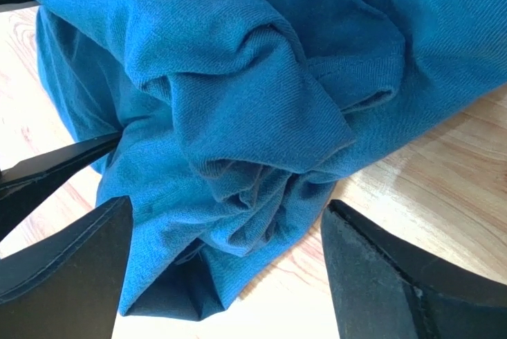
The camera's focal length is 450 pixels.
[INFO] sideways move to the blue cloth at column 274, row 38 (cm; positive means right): 1.4
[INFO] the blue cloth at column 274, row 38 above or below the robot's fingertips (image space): above
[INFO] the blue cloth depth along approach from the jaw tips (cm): 2.1
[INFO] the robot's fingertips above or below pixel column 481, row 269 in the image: above
